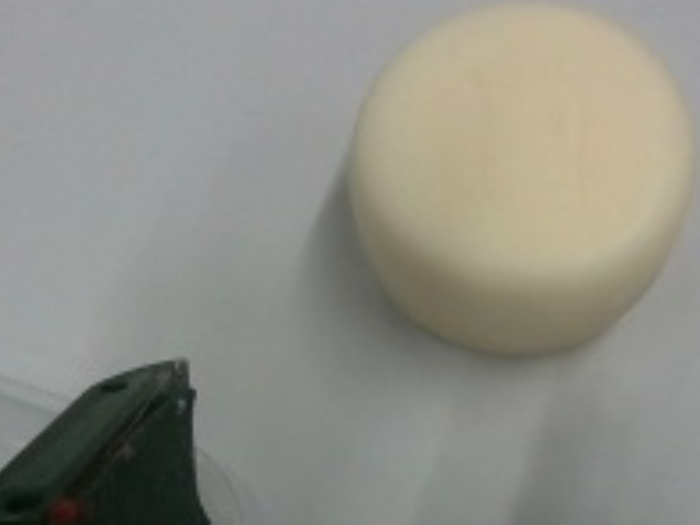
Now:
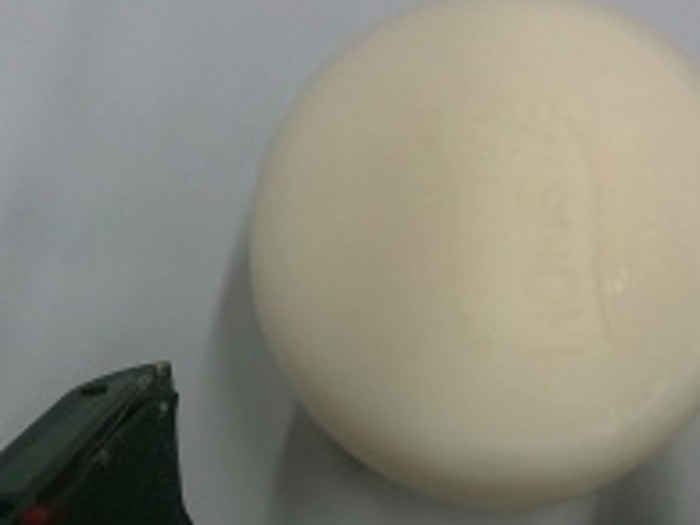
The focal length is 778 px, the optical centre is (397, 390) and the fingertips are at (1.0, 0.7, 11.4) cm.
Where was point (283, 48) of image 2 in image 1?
[380, 54]
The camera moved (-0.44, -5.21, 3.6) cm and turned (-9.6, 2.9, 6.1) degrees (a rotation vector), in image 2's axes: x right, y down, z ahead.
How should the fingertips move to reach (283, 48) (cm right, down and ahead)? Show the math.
Match in image 1: (380, 54)
Lens distortion: small
Without the rotation = (380, 54) rotated by (9.6, -2.9, -6.1) degrees = (290, -109)
Parallax in y = -109 − 48 = -157 px
Pixels from centre = -109 − 390 = -499 px
Depth = (focal length × move down − pixels from centre × move ahead) / parallax = (778 × (-5.21) − (-499) × 3.6) / (-157) = (-4053.38 − (-1796.4)) / (-157) = -2256.98 / (-157) = 14.4 cm
Right of the camera = (x − centre x) × depth / focal length = (283 − 397) × 14.4 / 778 = -2.1 cm
Down from the camera = (y − centre y) × depth / focal length = (48 − 390) × 14.4 / 778 = -6.3 cm
Offset = (right, down, depth) − fingertips = (-2.1, -6.3, 14.4) − (1.0, 0.7, 11.4) = (-3.1, -7.0, 3.0) cm
Is that point where the fingertips would close? no
